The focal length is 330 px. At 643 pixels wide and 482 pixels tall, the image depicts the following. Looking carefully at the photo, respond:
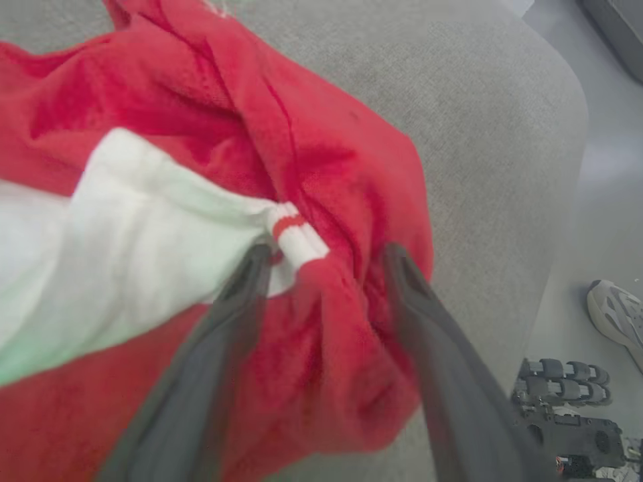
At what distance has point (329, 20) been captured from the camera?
7.97 inches

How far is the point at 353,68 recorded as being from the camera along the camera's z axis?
0.189 m

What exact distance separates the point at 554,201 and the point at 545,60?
157mm

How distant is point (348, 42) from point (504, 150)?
0.125m

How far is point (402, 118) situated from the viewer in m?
0.188

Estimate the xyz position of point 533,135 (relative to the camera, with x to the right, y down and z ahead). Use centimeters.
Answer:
(15.7, -7.8, 23.0)

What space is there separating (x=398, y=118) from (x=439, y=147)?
0.100 ft

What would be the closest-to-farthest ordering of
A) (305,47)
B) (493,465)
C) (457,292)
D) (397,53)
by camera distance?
(493,465)
(457,292)
(305,47)
(397,53)

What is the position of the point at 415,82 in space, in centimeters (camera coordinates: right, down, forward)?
(6.1, -10.4, 20.7)

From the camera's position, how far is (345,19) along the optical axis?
0.687 ft

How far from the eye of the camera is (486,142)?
0.211 meters

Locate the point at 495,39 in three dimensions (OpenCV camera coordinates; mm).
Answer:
(148, -172, 262)

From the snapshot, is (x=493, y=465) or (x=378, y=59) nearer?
(x=493, y=465)

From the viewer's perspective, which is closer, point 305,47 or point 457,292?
point 457,292

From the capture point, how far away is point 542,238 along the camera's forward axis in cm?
19.6

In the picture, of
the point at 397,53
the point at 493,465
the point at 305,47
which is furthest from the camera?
the point at 397,53

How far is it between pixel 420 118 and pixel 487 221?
0.074m

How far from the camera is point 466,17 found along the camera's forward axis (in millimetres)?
263

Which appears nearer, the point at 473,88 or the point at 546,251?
the point at 546,251

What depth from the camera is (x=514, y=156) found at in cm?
21.4

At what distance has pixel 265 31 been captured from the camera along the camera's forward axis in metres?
0.179

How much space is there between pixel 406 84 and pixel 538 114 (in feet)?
0.397

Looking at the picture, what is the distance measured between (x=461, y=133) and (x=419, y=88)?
0.130 ft
